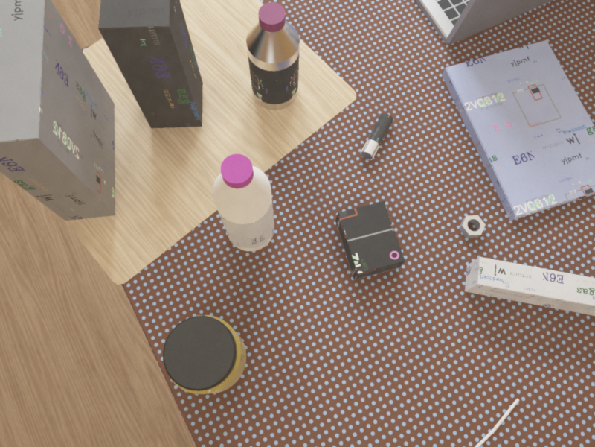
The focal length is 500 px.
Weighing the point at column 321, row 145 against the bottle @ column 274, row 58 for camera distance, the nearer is the bottle @ column 274, row 58.
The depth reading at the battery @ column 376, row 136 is 66.4 cm.
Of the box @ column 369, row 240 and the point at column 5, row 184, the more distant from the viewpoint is the point at column 5, row 184.
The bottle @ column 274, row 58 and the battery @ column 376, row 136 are 17.1 cm apart.
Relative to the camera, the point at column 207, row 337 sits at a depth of 50.2 cm.
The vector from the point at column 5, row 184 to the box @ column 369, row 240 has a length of 143.7 cm.
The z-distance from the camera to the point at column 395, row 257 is 59.7 cm.
